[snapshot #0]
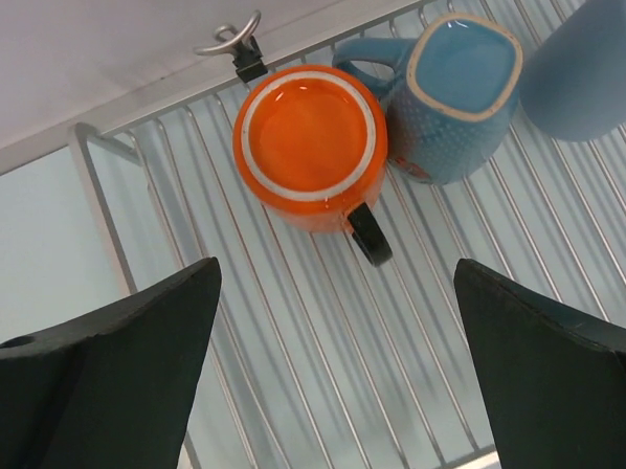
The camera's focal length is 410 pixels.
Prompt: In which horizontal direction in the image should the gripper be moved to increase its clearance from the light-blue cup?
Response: Left

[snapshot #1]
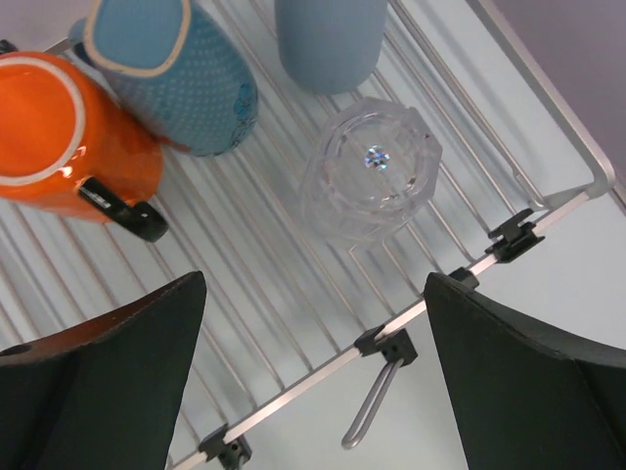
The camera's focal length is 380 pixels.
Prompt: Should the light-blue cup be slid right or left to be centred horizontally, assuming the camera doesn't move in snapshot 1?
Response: Right

